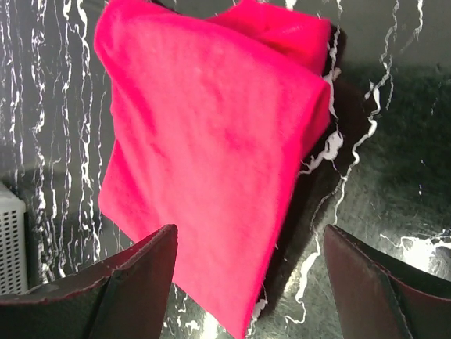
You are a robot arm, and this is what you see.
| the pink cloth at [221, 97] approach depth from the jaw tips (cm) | 11 |
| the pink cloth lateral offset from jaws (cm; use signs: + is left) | 2 |
